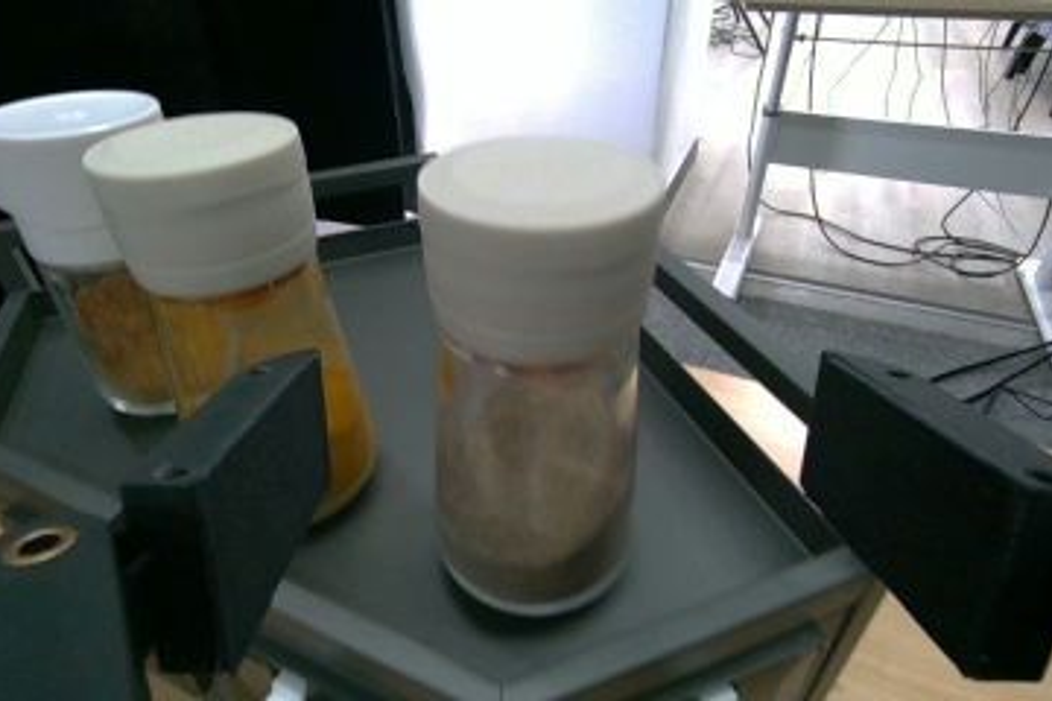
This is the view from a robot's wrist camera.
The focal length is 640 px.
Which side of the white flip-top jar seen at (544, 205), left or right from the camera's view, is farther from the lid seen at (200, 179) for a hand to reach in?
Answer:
right
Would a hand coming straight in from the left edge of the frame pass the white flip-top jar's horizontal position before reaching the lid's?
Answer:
no
